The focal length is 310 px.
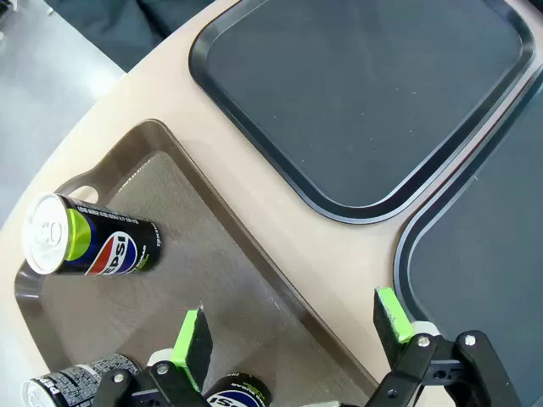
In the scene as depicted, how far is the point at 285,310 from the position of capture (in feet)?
0.77

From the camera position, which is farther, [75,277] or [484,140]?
[75,277]

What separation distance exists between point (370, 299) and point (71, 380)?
0.24 m

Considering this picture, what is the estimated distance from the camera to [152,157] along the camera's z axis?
275 millimetres

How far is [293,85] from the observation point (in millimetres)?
262

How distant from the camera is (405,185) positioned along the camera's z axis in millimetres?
234

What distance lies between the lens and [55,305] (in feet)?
0.91

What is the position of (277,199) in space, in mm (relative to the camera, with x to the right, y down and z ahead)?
(5, -7, 252)

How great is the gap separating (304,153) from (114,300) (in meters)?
0.22

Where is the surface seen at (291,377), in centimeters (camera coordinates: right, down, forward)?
(1.6, 13.9, 22.6)

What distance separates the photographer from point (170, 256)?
10.16 inches

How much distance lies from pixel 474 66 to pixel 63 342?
20.84 inches

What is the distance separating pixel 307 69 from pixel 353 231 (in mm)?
150

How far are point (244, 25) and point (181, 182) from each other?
0.574 feet

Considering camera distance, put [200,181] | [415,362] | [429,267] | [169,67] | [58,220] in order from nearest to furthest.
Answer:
[415,362] → [58,220] → [429,267] → [200,181] → [169,67]

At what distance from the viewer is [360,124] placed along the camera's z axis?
9.71 inches

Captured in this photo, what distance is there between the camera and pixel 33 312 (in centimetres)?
27.2

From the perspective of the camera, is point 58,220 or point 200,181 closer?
point 58,220

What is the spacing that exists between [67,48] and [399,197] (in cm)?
158.1

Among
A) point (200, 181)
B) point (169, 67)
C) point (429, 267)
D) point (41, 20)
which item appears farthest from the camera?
point (41, 20)

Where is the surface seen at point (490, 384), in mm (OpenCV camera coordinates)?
(62, 50, 60)

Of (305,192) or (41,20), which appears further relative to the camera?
(41,20)

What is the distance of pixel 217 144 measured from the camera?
0.27m
